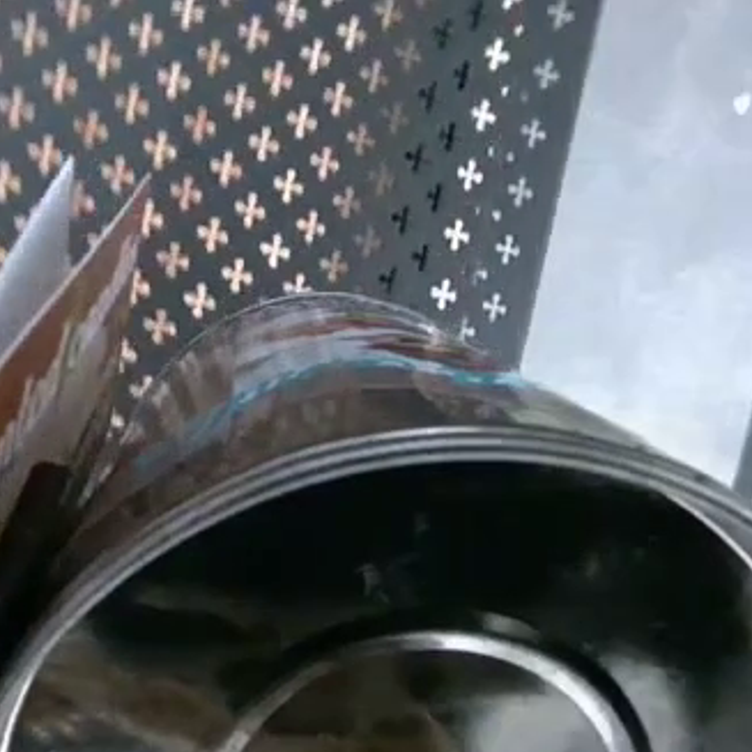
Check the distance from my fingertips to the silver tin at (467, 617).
approx 3.2 cm
